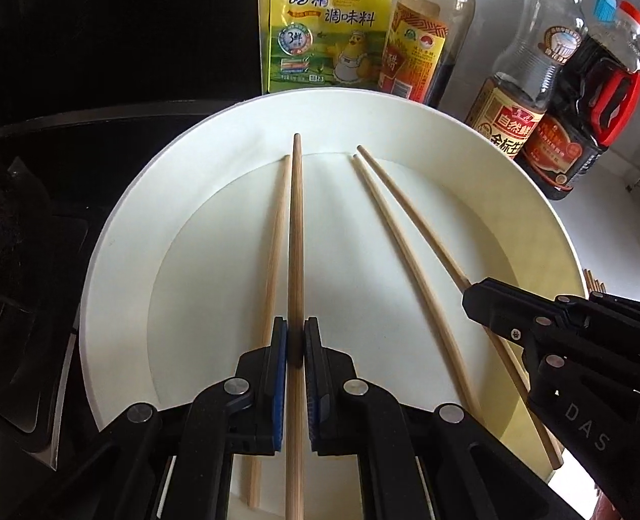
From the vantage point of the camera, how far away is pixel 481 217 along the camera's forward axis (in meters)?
0.230

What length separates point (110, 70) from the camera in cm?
23.3

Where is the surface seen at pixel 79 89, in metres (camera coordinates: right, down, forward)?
(-0.286, -0.205, 0.247)

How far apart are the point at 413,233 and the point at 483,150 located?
0.277 ft

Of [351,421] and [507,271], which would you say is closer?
[351,421]

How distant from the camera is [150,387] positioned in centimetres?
14.7

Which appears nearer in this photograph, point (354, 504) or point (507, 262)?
point (354, 504)

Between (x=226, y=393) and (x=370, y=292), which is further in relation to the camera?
(x=370, y=292)

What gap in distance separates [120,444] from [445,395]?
17.4 cm

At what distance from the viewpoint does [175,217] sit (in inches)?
7.35

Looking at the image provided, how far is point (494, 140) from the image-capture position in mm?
246

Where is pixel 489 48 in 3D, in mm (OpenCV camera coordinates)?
(163, -192, 206)

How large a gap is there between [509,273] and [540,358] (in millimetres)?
142

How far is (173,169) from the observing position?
166 mm

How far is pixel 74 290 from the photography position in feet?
0.618

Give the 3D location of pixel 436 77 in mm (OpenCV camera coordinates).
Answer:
(105, -157, 223)

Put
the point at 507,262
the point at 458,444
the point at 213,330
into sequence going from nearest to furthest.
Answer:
the point at 458,444
the point at 213,330
the point at 507,262

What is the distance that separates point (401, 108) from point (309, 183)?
9.0cm

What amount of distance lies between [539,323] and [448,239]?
0.411ft

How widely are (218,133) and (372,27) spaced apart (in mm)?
211

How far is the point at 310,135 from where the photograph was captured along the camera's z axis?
0.222 meters

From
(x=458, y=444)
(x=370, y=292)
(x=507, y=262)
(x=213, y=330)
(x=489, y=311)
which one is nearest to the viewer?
(x=458, y=444)

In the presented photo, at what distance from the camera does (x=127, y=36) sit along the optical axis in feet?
0.656
